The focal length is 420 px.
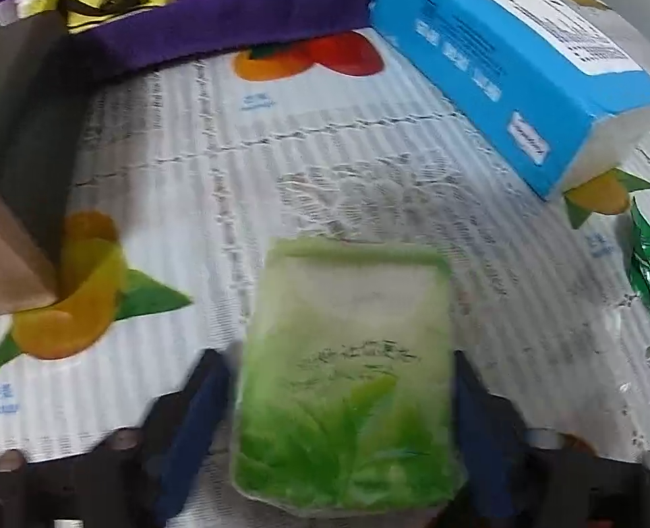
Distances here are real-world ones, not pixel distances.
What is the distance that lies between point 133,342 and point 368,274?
0.080 metres

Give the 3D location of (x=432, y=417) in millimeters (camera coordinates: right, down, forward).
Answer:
(27, 39, 99)

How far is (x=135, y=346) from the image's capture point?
0.125 meters

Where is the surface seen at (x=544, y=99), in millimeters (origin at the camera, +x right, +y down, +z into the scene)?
(86, -64, 137)

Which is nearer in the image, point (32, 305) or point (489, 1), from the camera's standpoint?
point (32, 305)

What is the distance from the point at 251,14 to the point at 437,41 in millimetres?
99

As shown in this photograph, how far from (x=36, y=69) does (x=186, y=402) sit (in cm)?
13.4

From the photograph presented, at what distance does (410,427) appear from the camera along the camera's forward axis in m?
0.098

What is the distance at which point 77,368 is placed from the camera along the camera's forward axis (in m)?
0.119

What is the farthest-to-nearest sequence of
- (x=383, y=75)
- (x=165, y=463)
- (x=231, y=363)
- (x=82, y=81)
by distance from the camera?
(x=383, y=75), (x=82, y=81), (x=231, y=363), (x=165, y=463)

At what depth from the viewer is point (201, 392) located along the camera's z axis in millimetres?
96

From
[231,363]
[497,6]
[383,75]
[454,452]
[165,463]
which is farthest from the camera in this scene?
[383,75]

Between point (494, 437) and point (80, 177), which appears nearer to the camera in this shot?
point (494, 437)

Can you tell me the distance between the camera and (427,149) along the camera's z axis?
0.582 feet

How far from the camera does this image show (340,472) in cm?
9.2

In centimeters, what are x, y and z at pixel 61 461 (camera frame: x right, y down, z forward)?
(-5.7, 4.3, 7.0)

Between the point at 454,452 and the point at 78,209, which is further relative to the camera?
the point at 78,209

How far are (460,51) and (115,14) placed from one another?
0.650 ft

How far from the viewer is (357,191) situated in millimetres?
162

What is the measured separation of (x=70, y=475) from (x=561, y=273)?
17.4cm

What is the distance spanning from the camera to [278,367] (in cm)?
10.4

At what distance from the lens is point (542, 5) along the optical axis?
0.158m
